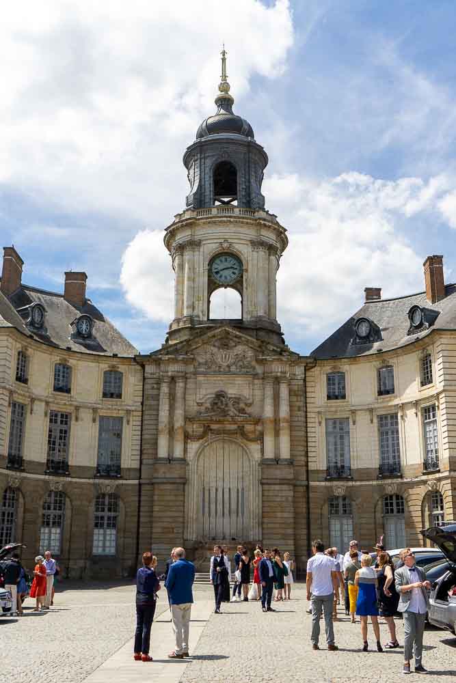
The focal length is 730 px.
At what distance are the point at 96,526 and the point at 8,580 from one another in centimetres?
1688

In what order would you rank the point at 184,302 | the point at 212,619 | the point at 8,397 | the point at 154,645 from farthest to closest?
the point at 184,302, the point at 8,397, the point at 212,619, the point at 154,645

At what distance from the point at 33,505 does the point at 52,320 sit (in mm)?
9485

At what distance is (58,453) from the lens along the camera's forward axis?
33.8 m

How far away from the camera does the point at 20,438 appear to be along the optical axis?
32250 millimetres

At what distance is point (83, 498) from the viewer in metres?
33.8

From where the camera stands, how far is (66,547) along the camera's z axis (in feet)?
108

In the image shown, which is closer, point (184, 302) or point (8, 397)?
point (8, 397)

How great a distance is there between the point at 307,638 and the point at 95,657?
428 cm

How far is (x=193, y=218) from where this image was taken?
38.5 meters

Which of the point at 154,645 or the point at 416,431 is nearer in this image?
the point at 154,645

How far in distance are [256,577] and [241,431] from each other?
41.9ft

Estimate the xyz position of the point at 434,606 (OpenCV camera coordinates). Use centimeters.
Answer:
(392, 502, 1378)

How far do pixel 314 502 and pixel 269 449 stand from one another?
3305mm

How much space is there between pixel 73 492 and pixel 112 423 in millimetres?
3726

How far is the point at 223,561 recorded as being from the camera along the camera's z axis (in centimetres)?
1855

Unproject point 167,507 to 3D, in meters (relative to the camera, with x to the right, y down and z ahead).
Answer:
(-2.71, 7.47, 32.75)

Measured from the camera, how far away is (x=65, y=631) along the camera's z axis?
14.6m

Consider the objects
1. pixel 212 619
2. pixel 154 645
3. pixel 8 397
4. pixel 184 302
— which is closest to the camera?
pixel 154 645

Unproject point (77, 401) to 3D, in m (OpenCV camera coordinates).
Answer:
(-7.19, 2.86, 34.75)

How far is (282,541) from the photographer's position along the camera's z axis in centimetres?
3234

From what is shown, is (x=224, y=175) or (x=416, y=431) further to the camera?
(x=224, y=175)

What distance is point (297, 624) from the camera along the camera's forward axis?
52.1 feet
